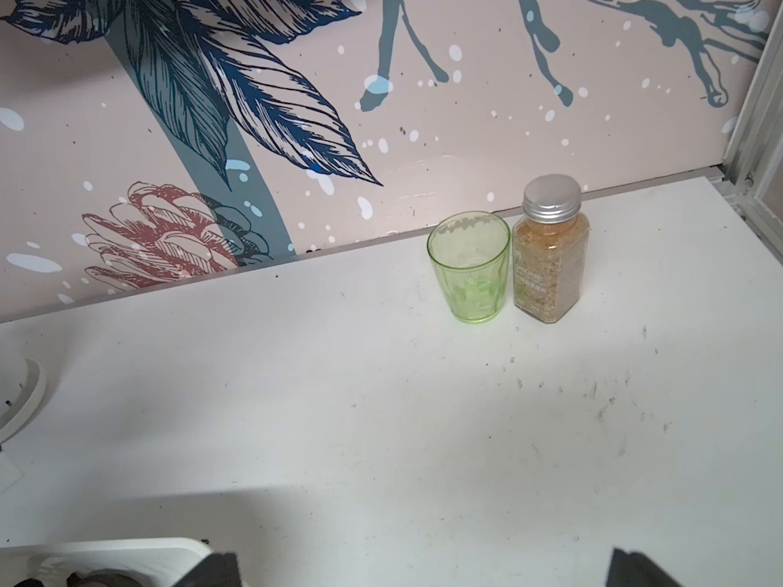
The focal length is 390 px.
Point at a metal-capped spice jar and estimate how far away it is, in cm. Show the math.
Position in the image: (551, 249)
Edge pixels: (513, 243), (585, 253)
Size in the image = √((585 − 513)² + (253 − 243)²) = 73 px
Actual size ≈ 6.0 cm
Distance = focal length × actual size / size in the image = 390 × 6.0 / 73 = 32.1 cm
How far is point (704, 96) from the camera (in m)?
0.451
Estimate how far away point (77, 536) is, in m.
0.343
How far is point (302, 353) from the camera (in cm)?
41.7
